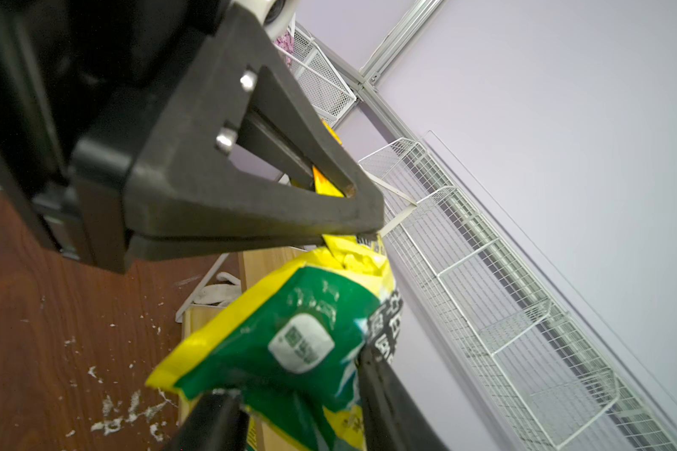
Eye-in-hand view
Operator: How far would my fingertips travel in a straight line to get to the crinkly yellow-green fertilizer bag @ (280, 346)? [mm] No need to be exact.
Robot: 25 mm
